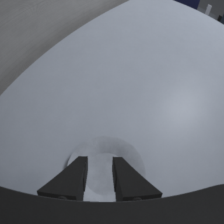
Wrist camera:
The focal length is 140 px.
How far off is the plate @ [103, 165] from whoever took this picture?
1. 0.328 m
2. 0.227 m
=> 1
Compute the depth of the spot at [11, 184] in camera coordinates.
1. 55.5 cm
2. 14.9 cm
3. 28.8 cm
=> 3
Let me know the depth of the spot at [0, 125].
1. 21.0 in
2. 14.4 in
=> 2
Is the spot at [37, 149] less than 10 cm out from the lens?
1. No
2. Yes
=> 1
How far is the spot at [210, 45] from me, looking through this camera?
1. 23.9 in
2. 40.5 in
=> 1
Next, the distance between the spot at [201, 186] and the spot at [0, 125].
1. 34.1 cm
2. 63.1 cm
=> 2
